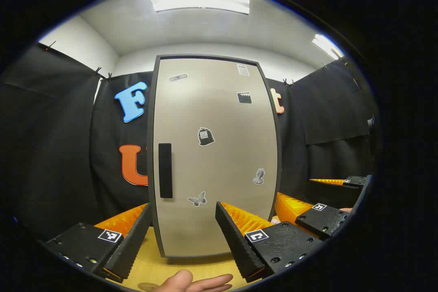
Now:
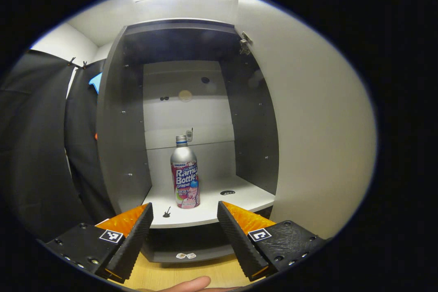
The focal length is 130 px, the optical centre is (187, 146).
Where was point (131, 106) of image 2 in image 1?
hidden
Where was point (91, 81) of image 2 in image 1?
[117, 96]
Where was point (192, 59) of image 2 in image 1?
hidden
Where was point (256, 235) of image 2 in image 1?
on the gripper
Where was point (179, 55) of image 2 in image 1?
hidden
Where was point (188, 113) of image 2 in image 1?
hidden
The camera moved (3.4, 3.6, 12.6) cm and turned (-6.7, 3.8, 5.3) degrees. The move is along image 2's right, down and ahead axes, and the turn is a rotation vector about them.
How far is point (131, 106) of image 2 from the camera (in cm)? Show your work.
Same point in image 1: hidden, so can't triangulate
Depth by eye ≈ 34.3 cm
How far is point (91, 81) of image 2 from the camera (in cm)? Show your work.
Same point in image 1: (117, 96)
Lens distortion: too large to triangulate
Depth by eye ≈ 64.8 cm
